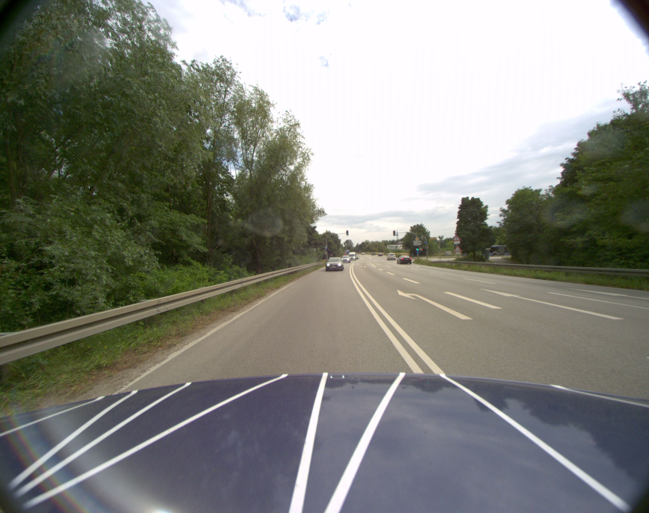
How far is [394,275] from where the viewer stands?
18.7m

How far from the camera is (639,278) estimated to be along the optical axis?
376 inches

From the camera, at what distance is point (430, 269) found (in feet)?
80.9

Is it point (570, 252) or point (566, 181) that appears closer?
point (570, 252)

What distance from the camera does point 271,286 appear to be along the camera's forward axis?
11165 millimetres

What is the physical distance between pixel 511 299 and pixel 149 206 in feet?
53.3

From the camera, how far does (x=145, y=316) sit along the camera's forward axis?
423cm

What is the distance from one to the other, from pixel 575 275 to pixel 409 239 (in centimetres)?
6105

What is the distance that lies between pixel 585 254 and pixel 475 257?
1626 cm

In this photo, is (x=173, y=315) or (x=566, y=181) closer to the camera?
(x=173, y=315)

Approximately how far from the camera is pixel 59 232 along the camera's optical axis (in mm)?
5165

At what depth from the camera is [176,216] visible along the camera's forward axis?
486 inches

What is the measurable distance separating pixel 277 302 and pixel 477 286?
997cm

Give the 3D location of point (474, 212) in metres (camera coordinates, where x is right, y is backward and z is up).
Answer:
(24.30, -37.18, 7.61)

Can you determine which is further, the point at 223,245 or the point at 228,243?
the point at 228,243

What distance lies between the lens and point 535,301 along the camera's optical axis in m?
7.84

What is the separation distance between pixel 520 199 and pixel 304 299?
39632mm

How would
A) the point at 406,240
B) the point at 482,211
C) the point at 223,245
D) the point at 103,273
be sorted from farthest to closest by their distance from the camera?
the point at 406,240 > the point at 482,211 > the point at 223,245 > the point at 103,273

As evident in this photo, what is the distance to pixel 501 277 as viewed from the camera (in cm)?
1593

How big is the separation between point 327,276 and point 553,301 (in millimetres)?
13527

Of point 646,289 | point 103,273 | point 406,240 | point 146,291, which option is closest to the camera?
point 103,273

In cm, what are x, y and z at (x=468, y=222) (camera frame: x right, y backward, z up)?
(2370, -3774, 600)

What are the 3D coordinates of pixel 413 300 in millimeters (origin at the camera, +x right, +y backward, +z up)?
(3193, -8329, -1517)
